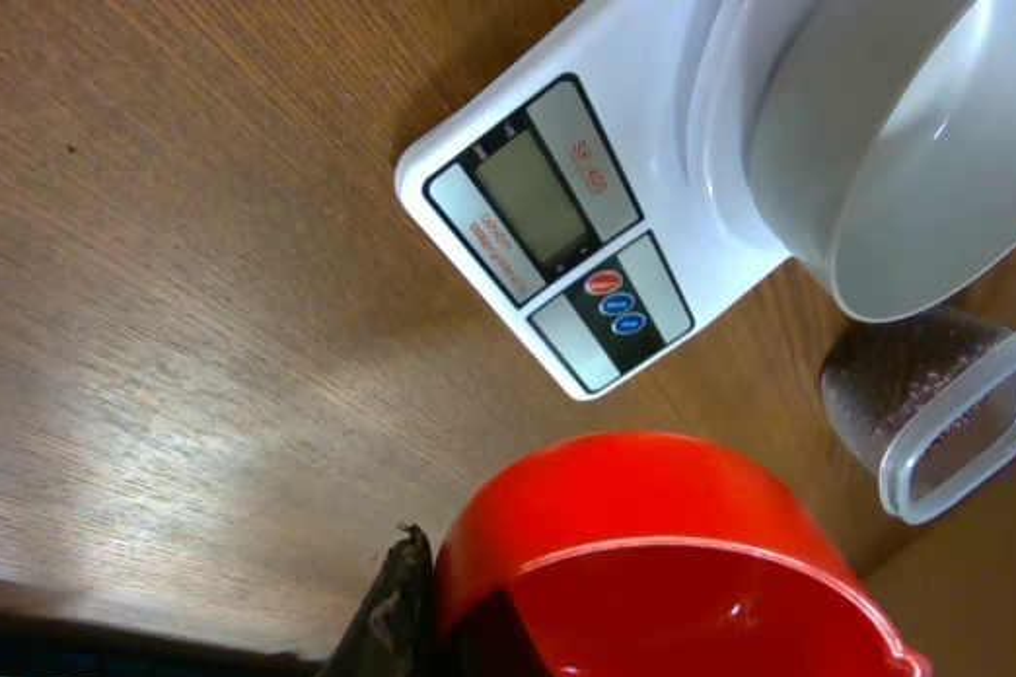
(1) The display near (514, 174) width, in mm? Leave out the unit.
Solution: 20
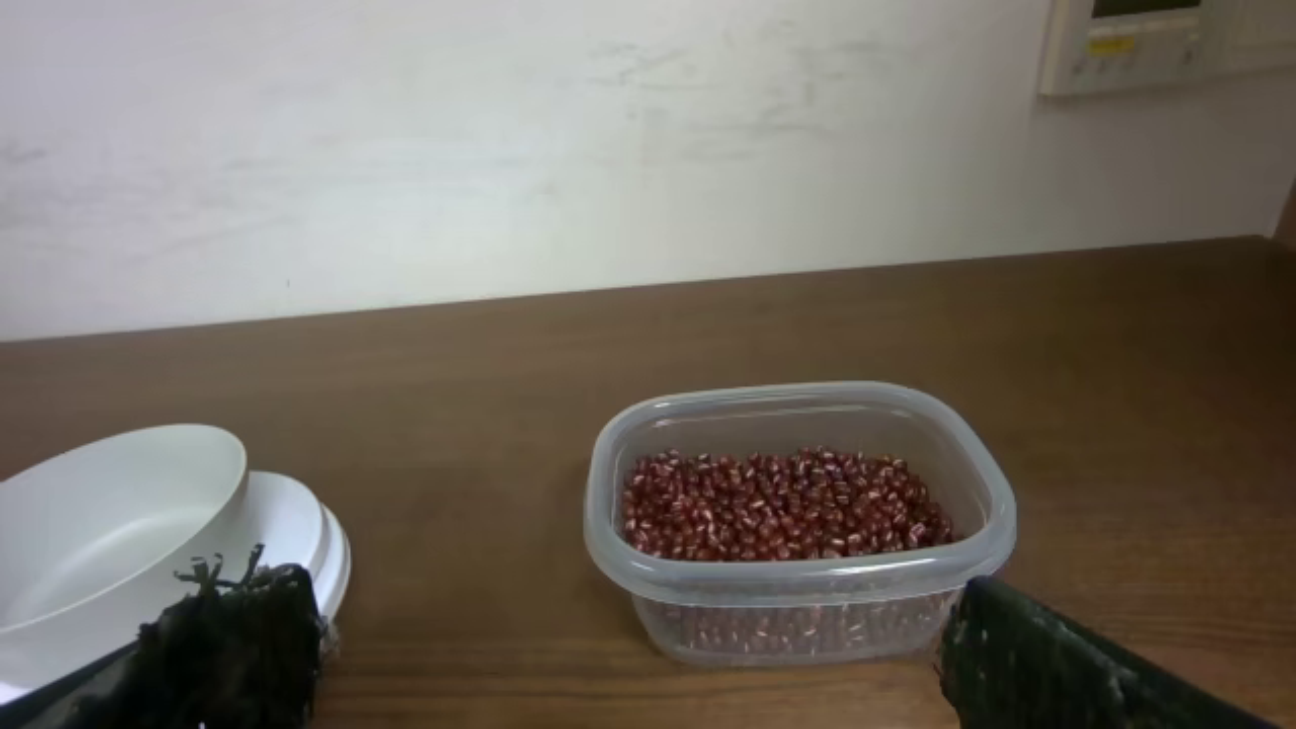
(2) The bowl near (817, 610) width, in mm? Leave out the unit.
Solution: 154
